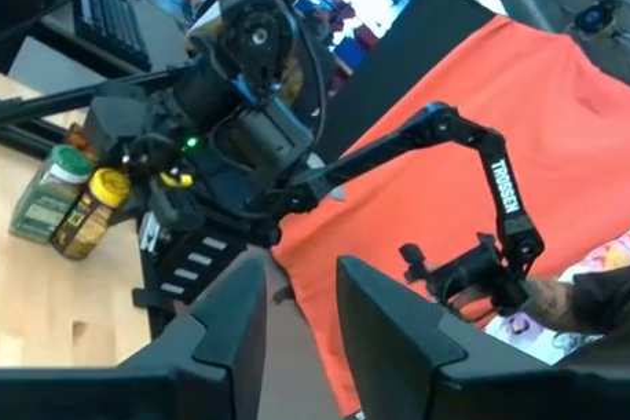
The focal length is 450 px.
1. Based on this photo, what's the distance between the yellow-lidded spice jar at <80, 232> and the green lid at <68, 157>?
8.5cm
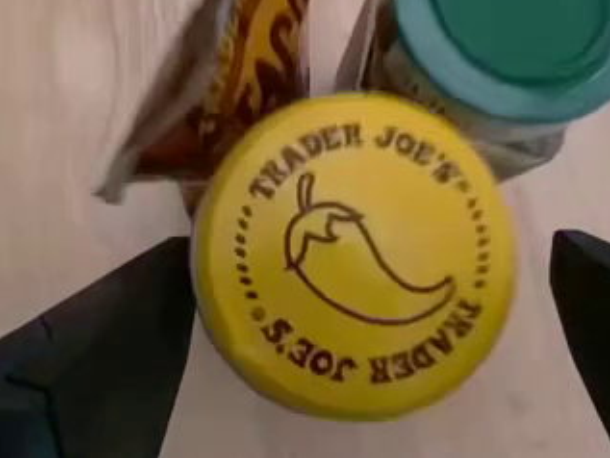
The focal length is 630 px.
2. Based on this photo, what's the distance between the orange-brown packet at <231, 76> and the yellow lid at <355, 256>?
3.0cm
